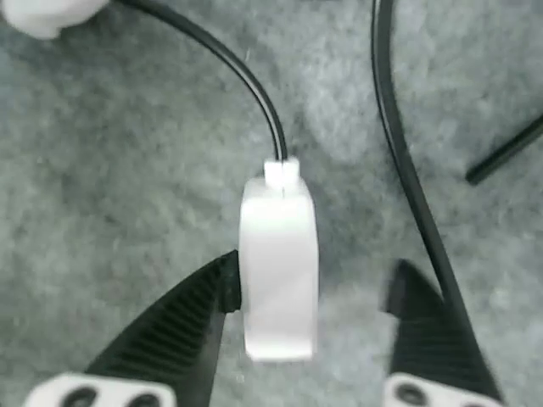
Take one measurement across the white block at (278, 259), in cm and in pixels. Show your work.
Real size ~ 2.1 cm
Endpoints: (239, 261), (318, 258)
Size in the image = sqrt((318 - 239)**2 + (261 - 258)**2) = 79 px
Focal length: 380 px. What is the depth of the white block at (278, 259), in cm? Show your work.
Distance = focal length * real size / size in the image = 380 * 2.1 / 79 = 10.1 cm
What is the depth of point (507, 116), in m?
0.110
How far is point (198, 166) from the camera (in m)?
0.117
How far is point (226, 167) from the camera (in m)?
0.117
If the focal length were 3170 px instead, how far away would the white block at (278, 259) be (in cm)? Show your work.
Distance = focal length * real size / size in the image = 3170 * 2.1 / 79 = 84.3 cm
